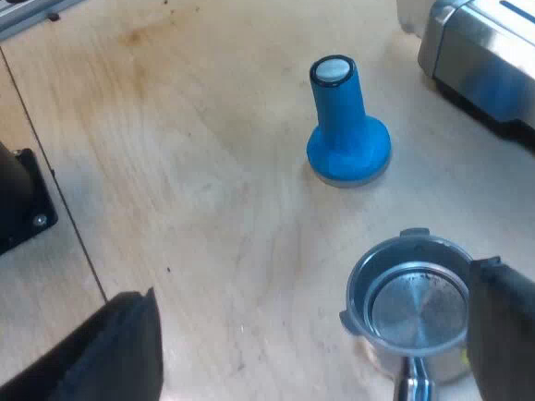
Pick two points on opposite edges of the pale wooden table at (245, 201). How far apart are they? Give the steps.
Real size ≈ 23.7 cm
Endpoints: (104, 290), (431, 87)
Apparent size = √((431 - 104)² + (290 - 87)²) = 385 px
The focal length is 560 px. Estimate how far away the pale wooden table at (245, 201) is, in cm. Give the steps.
Distance from the camera = focal length · real size / apparent size = 560 · 23.7 / 385 = 34.5 cm
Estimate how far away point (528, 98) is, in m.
0.292
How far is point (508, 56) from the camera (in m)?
0.296
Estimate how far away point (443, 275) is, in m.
0.261
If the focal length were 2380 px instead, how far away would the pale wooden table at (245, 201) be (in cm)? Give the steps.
Distance from the camera = focal length · real size / apparent size = 2380 · 23.7 / 385 = 146.5 cm
